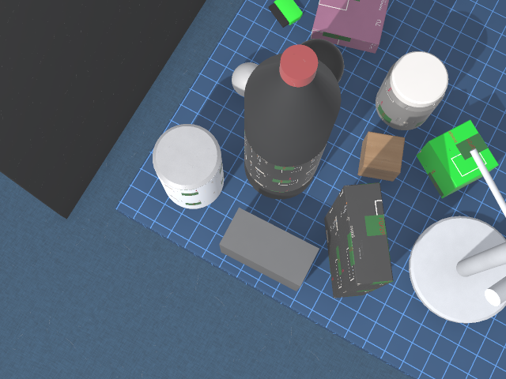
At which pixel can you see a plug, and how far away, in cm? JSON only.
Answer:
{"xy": [285, 12], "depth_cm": 88.6}

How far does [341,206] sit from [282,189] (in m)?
0.107

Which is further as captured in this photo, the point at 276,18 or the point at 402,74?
the point at 276,18

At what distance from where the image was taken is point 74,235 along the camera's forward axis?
1.685 metres

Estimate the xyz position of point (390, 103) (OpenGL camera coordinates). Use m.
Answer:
(0.161, 0.101, -0.801)

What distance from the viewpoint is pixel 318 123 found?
0.602 m

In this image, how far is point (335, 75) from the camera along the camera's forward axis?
821mm

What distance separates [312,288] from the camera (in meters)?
0.815

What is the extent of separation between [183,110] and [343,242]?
28.7 cm

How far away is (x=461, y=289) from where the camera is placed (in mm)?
802

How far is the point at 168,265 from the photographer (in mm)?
1671

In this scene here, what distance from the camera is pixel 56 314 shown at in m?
1.641

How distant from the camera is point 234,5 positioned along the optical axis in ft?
6.005

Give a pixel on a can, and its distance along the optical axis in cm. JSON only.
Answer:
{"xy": [189, 165], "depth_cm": 73.4}

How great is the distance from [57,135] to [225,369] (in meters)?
0.669

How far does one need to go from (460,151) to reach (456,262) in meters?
0.131

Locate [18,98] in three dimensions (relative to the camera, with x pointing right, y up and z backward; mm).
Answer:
(-396, 154, -1161)

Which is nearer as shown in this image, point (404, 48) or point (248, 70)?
point (248, 70)

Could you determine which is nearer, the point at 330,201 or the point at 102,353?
the point at 330,201
